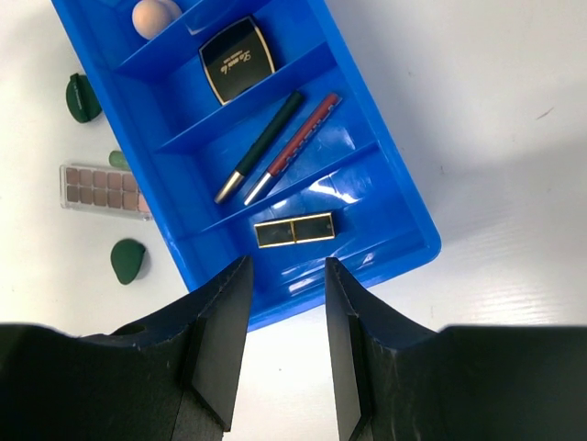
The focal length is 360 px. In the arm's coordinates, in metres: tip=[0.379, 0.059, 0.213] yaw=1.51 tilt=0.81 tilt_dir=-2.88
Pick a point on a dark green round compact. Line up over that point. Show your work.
Dark green round compact: at (84, 107)
Spot straight below the gripper: (362, 216)
Gap right in the picture ≈ -0.308 m
Gap up in the picture ≈ 0.112 m
Picture right, in the arm's axes = (cos(yaw), sin(yaw)) = (cos(1.51), sin(1.51)) = (0.061, 0.998)
Picture up, in the arm's axes = (-sin(yaw), cos(yaw)) = (-0.998, 0.061)
Move = gap right × picture right + gap up × picture up = -0.308 × (0.061, 0.998) + 0.112 × (-0.998, 0.061) = (-0.131, -0.301) m
Target = tip + move = (0.379, 0.059) + (-0.131, -0.301) = (0.248, -0.242) m
Distance to move = √((-0.131)² + (-0.301)²) = 0.328 m
Lined up to begin with (within 0.02 m)? 0.328 ≥ 0.02, so no
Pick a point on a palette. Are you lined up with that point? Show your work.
Palette: at (106, 190)
Spot straight below the gripper: (362, 216)
Gap right in the picture ≈ -0.290 m
Gap up in the picture ≈ 0.020 m
Picture right, in the arm's axes = (cos(yaw), sin(yaw)) = (cos(1.51), sin(1.51)) = (0.061, 0.998)
Picture up, in the arm's axes = (-sin(yaw), cos(yaw)) = (-0.998, 0.061)
Move = gap right × picture right + gap up × picture up = -0.290 × (0.061, 0.998) + 0.020 × (-0.998, 0.061) = (-0.038, -0.288) m
Target = tip + move = (0.379, 0.059) + (-0.038, -0.288) = (0.341, -0.229) m
Distance to move = √((-0.038)² + (-0.288)²) = 0.290 m
Lined up (within 0.02 m)? 0.290 ≥ 0.02, so no
